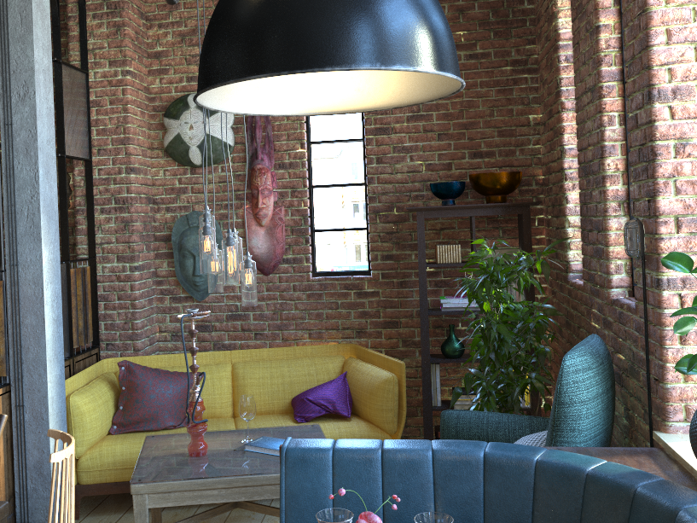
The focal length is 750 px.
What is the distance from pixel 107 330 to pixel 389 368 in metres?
1.90

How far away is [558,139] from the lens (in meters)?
4.40

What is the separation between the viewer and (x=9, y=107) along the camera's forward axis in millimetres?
3754

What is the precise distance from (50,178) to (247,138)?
157 cm

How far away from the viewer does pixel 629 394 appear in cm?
323

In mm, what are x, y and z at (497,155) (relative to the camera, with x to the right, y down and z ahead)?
(982, -703, 5049)

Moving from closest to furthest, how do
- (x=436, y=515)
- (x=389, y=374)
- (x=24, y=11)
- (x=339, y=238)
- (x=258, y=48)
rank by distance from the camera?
(x=258, y=48)
(x=436, y=515)
(x=24, y=11)
(x=389, y=374)
(x=339, y=238)

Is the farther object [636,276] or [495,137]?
[495,137]

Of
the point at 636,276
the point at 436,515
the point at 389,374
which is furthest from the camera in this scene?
the point at 389,374

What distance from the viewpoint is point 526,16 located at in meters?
4.98

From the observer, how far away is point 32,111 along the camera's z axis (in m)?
3.74

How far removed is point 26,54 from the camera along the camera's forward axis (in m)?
3.73

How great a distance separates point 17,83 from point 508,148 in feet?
10.1

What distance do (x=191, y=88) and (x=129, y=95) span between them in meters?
0.49

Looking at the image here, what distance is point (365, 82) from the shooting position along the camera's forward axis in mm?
1698

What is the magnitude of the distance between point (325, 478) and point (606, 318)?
161 cm

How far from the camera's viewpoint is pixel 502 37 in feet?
16.4

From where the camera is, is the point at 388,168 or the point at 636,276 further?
the point at 388,168

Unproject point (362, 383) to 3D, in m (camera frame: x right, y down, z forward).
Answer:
(0.08, 0.74, 4.68)

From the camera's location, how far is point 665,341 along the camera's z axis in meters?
2.75

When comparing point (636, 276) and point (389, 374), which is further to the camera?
point (389, 374)

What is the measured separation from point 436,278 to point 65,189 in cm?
249

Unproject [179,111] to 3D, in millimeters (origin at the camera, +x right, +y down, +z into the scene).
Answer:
(-1170, -1039, 5081)
